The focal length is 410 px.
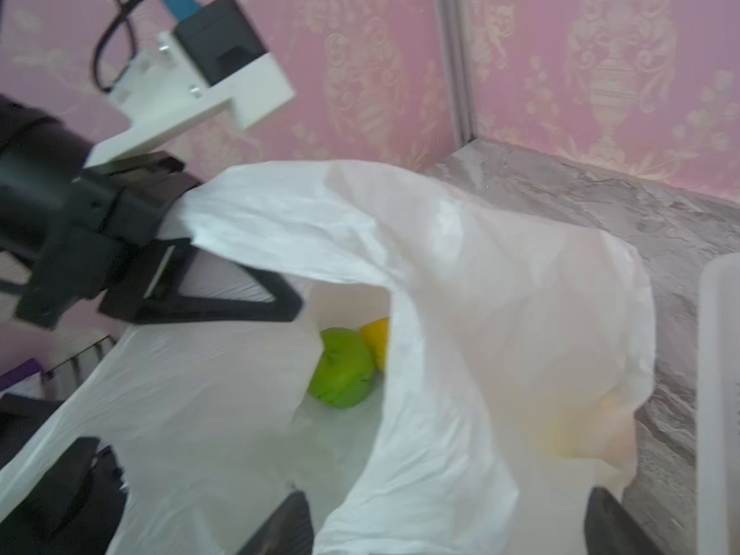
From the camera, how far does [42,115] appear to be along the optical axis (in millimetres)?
210

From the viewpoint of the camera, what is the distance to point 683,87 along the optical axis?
1.611ft

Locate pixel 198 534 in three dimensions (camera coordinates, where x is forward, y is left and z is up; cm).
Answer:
(27.4, 10.1, -14.7)

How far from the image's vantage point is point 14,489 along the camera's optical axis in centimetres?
20.1

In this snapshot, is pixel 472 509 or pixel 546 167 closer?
pixel 472 509

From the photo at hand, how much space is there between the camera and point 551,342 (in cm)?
25.1

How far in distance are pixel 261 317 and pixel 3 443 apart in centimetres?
22.4

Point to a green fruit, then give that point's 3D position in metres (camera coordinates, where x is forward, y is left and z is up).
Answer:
(341,369), at (0.407, 0.024, -0.083)

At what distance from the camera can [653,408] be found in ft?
1.087

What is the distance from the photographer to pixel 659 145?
0.554 metres

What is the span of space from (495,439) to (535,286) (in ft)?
0.372

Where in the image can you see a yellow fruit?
(375, 334)

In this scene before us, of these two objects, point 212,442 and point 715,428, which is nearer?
point 715,428

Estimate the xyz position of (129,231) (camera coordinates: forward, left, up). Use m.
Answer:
(0.188, 0.095, 0.018)

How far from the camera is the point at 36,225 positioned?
7.94 inches

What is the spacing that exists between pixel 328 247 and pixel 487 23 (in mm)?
730

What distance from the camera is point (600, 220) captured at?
0.534 m

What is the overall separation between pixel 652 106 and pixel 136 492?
0.701m

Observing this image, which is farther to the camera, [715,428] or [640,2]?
[640,2]
